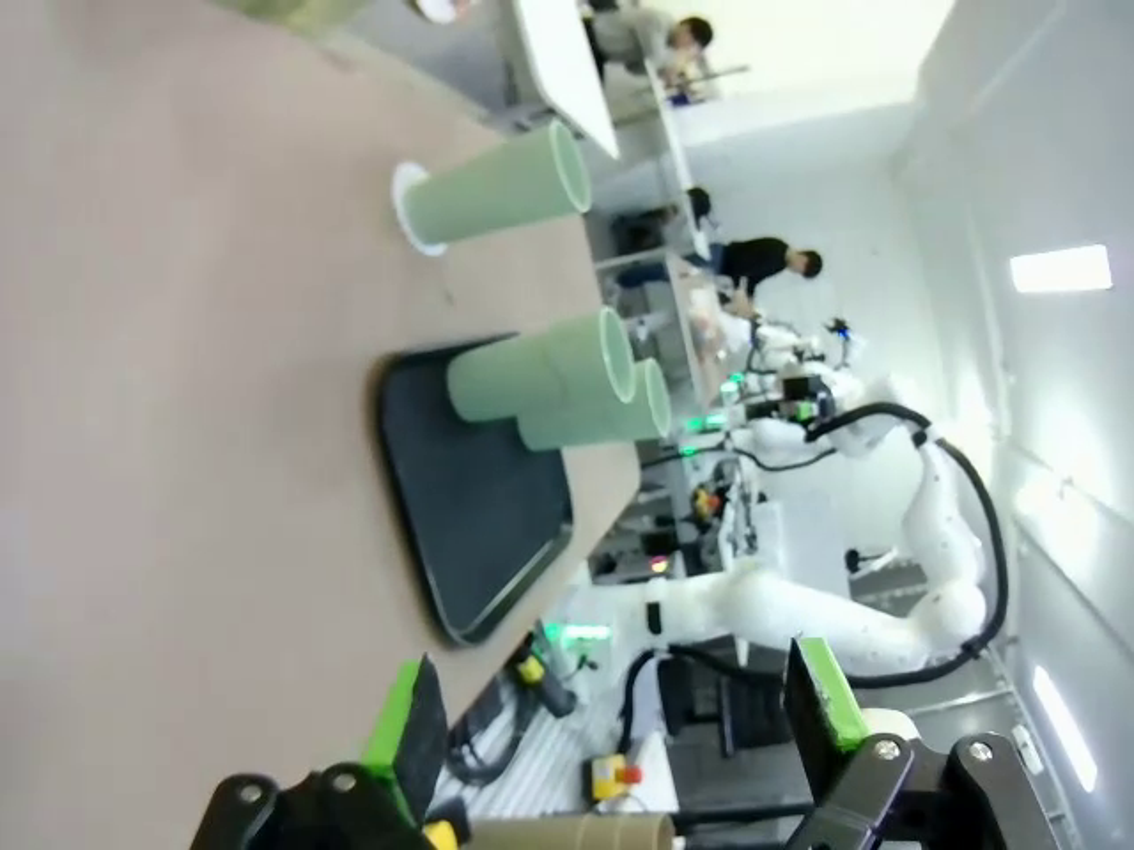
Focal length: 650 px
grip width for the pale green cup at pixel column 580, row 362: 6.6 centimetres.
